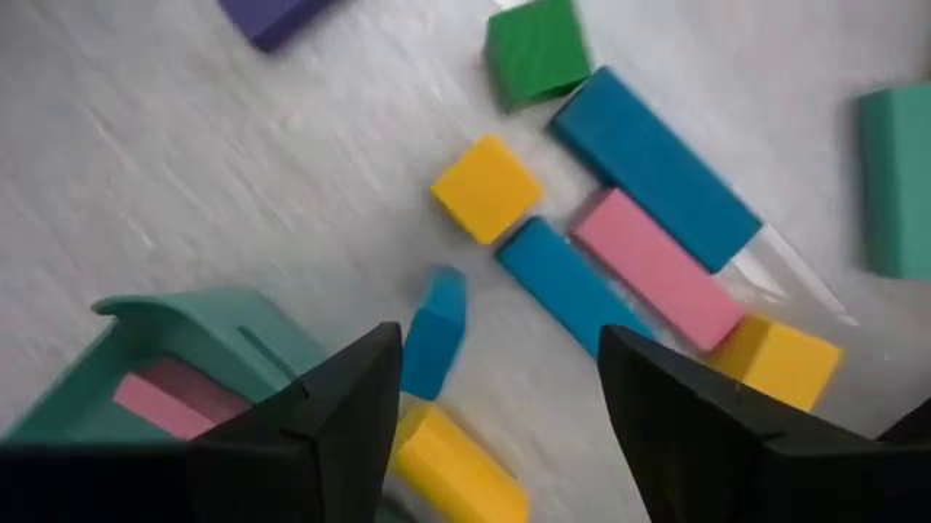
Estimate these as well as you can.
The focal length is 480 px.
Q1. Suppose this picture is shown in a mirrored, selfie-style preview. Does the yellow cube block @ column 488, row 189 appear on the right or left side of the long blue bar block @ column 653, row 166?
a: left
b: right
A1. b

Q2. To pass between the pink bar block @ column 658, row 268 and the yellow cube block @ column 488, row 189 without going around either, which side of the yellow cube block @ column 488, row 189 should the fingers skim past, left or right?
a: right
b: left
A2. a

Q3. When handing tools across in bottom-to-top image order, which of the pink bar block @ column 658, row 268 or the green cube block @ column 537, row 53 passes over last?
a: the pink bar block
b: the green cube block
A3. b

